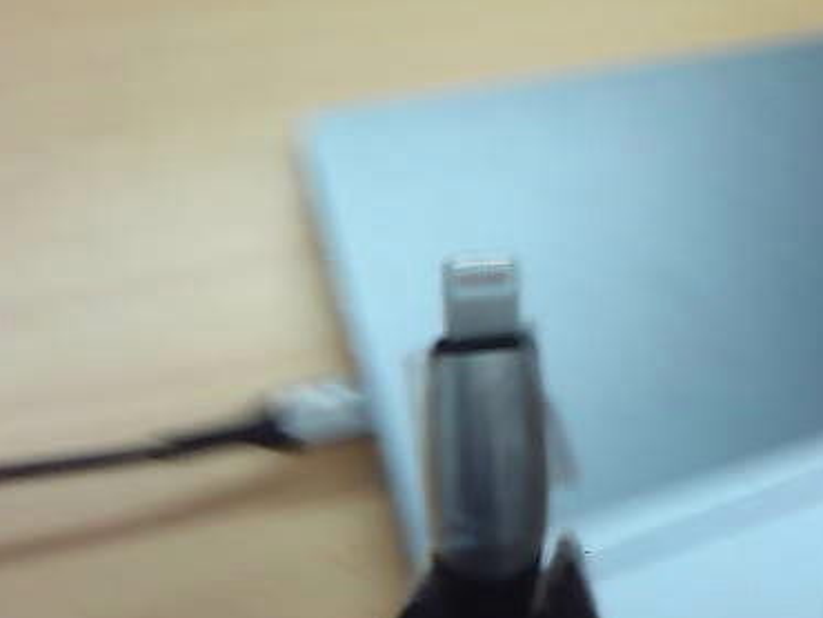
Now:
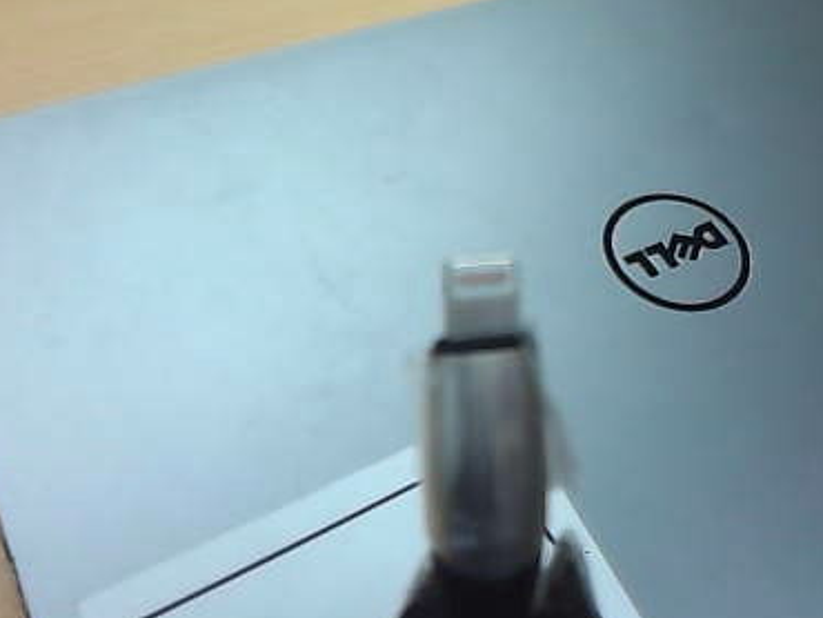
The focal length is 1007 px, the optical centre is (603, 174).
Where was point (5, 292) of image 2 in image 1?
[396, 260]
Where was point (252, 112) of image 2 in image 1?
[598, 119]
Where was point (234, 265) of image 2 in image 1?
[590, 262]
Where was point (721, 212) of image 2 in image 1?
out of view
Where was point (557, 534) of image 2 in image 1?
out of view
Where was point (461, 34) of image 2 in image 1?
[785, 64]
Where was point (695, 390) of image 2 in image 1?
out of view
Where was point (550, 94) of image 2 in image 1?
out of view
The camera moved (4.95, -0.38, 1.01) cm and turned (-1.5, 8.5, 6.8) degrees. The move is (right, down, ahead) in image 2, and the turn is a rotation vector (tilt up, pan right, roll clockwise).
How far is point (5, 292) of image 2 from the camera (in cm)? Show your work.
In image 1: (396, 260)
Lens distortion: small
With the camera's turn undone = (396, 260) rotated by (1.5, -8.5, -6.8) degrees = (246, 271)
Disparity in x = 246 − 5 = 241 px
Pixels from centre = 246 − 603 = -357 px
Depth = (focal length × move right − pixels from centre × move ahead) ÷ disparity = (1007 × 4.95 − (-357) × 1.01) ÷ 241 = (4984.65 − (-360.57)) ÷ 241 = 5345.22 ÷ 241 = 22.2 cm
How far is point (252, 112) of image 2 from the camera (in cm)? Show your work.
In image 1: (598, 119)
Lens distortion: small
With the camera's turn undone = (598, 119) rotated by (1.5, -8.5, -6.8) degrees = (439, 102)
Disparity in x = 439 − 252 = 187 px
Pixels from centre = 439 − 603 = -164 px
Depth = (focal length × move right − pixels from centre × move ahead) ÷ disparity = (1007 × 4.95 − (-164) × 1.01) ÷ 187 = (4984.65 − (-165.64)) ÷ 187 = 5150.29 ÷ 187 = 27.5 cm
